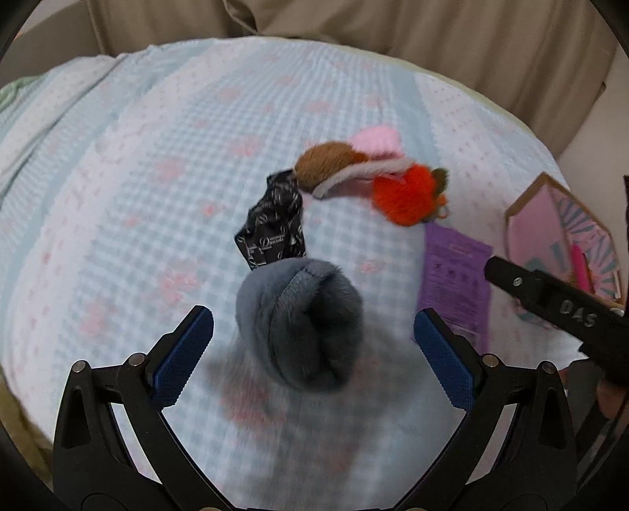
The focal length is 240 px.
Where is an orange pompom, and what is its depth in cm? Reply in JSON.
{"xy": [405, 199], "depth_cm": 27.7}
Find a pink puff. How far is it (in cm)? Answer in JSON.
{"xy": [378, 142], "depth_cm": 28.5}
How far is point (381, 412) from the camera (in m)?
0.20
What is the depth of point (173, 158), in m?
0.32
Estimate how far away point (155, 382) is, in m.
0.06
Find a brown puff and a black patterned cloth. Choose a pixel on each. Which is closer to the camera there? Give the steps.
Brown puff: at (322, 160), depth ≈ 26.6 cm
Black patterned cloth: at (269, 236), depth ≈ 24.1 cm
Comparison: 24.1 < 26.6
Answer: black patterned cloth
